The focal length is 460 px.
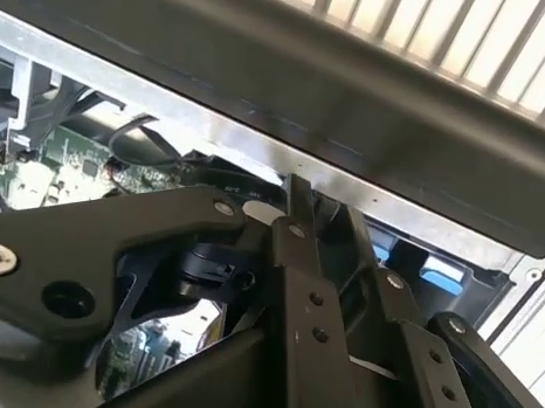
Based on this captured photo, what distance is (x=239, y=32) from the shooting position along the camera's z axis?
147 millimetres

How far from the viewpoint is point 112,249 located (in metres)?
0.081

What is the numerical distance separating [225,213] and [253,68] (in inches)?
2.25

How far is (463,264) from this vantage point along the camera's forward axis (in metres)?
0.171

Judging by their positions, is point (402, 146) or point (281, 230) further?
point (402, 146)

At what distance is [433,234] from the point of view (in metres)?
0.155

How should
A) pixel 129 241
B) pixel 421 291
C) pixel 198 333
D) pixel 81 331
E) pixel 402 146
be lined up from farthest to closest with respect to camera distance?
pixel 198 333 → pixel 421 291 → pixel 402 146 → pixel 129 241 → pixel 81 331

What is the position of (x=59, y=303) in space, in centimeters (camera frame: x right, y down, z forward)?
(-3.2, 1.5, 7.0)

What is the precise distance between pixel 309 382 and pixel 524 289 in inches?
4.75

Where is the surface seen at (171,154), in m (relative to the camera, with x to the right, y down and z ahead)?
(-0.071, -0.034, 0.333)

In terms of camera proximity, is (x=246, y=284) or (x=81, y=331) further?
(x=246, y=284)

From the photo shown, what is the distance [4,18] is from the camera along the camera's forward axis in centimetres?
16.0

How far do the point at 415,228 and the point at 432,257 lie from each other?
22 mm

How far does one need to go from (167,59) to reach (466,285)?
5.23 inches

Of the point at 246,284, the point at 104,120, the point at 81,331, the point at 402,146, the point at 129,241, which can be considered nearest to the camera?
the point at 81,331

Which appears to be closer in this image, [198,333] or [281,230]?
[281,230]

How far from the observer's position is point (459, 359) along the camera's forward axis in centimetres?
10.2

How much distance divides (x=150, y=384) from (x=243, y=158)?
0.353ft

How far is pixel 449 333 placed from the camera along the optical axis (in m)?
0.106

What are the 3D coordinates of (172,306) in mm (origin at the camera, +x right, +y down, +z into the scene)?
(-22, 23, 103)

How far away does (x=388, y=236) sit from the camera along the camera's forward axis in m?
0.168

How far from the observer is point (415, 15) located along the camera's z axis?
0.280 m

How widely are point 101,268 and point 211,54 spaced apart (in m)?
0.094
